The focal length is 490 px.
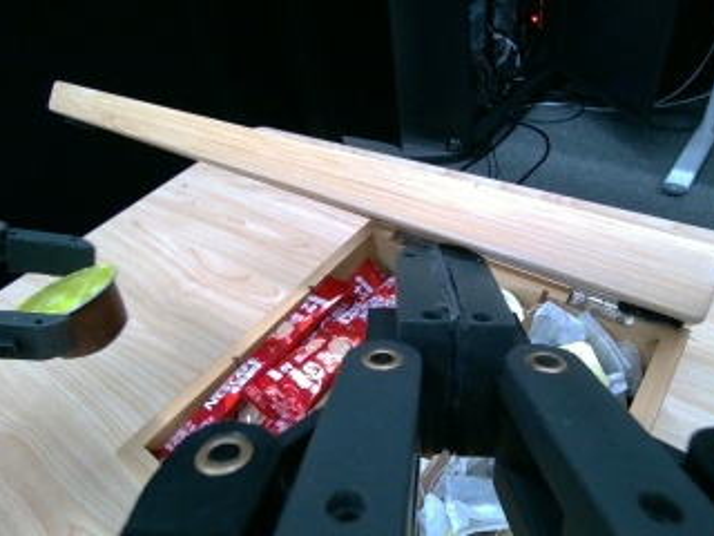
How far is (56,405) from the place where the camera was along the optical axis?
0.413m

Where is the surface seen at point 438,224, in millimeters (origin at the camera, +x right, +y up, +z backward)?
(19, 10, -108)

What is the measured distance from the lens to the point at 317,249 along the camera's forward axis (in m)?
0.486

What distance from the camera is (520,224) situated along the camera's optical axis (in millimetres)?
96

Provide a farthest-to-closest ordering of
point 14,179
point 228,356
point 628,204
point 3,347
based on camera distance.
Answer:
point 628,204 → point 14,179 → point 228,356 → point 3,347

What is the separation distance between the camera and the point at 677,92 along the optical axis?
1700 mm

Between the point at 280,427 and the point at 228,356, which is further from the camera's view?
the point at 228,356

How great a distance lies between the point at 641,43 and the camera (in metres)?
1.398

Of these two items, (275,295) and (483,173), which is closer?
(275,295)

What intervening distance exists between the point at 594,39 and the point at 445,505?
1.820 metres

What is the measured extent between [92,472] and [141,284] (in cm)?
19.8

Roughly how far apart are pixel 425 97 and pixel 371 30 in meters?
0.306

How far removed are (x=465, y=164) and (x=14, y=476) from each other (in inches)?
62.47

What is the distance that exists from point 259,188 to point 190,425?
0.364 metres

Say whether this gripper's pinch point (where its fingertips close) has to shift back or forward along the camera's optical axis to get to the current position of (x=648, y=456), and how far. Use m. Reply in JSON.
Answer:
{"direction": "back", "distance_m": 0.060}

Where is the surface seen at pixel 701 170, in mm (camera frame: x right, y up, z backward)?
(1094, 309, -1447)

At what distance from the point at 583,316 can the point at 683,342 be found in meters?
0.053

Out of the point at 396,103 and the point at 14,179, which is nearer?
the point at 14,179

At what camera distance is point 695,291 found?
0.077 metres

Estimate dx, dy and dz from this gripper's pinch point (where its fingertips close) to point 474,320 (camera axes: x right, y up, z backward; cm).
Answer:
(0.2, 0.0, 3.1)

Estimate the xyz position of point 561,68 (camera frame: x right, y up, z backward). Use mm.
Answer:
(807, 790, -1849)

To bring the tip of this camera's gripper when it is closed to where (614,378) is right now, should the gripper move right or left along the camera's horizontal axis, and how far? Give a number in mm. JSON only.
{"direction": "right", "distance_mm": 125}

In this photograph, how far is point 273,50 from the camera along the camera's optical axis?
1445 millimetres

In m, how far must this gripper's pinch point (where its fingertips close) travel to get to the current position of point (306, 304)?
0.218

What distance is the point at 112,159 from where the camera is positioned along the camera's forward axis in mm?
1136

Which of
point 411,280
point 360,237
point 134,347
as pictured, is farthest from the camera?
point 134,347

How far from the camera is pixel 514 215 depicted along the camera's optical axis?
0.318 ft
